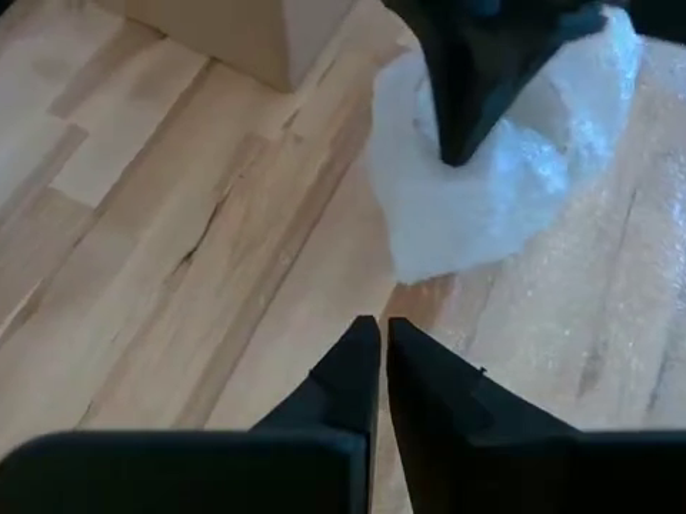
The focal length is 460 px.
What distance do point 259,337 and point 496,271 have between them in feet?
0.556

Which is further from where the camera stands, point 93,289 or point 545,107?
point 93,289

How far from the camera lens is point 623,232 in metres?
0.336

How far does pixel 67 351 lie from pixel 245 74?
0.811 feet

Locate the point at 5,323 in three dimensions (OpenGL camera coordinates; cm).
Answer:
(-22.8, -4.5, -30.8)

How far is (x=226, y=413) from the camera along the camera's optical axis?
29.1 centimetres

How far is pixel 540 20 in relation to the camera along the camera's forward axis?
160 millimetres

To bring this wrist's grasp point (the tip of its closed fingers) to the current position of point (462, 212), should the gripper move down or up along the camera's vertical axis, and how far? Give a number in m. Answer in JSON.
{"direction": "up", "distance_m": 0.042}

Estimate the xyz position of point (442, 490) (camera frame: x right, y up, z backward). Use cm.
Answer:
(1.4, -3.3, -6.6)

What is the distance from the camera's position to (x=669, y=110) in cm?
37.2

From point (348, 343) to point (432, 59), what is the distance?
0.152m

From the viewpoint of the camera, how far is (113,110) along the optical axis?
366mm

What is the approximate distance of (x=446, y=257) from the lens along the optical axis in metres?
0.239

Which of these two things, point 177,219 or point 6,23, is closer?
point 177,219

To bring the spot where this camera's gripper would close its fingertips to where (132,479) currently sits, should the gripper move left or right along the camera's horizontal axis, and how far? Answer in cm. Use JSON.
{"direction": "left", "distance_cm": 2.6}

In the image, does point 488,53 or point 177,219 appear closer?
point 488,53

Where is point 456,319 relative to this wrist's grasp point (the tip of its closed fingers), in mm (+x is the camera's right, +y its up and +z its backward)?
(67, -22, -203)

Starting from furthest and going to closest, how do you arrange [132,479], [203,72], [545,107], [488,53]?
1. [203,72]
2. [545,107]
3. [488,53]
4. [132,479]

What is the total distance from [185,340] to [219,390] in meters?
0.041

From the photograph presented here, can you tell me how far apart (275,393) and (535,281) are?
192 mm

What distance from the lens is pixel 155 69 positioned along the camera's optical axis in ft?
1.249

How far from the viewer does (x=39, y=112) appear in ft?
1.199

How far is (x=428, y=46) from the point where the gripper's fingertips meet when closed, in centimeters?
14.0

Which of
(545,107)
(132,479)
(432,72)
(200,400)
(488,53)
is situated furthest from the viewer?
(200,400)

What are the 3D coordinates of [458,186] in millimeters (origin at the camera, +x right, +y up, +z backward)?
(56, 34, -225)

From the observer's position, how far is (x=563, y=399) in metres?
0.295

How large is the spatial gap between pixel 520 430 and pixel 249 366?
0.262m
